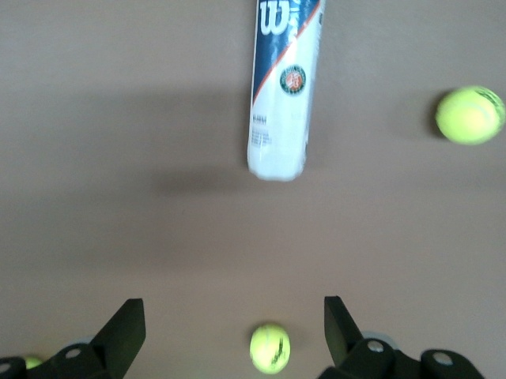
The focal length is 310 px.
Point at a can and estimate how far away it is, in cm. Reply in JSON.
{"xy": [288, 24], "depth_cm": 30.8}
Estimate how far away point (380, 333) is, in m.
0.543
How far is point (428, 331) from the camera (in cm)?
53.8
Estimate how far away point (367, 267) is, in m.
0.493
